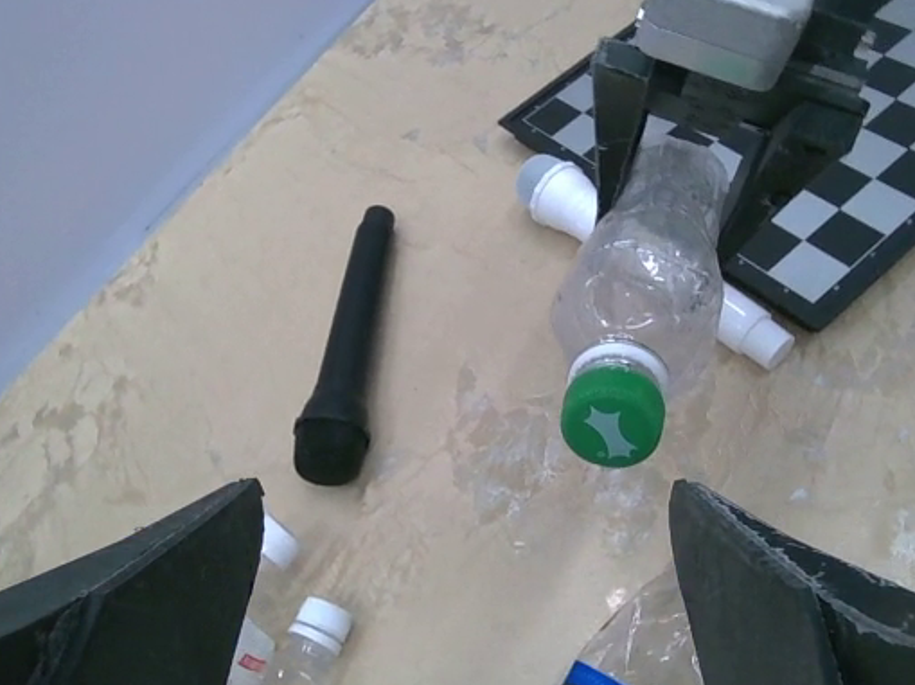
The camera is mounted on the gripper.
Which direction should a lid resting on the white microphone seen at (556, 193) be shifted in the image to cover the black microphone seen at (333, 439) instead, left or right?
left
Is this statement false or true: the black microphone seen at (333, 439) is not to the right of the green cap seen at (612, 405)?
true
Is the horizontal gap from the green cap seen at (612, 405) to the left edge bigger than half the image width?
yes
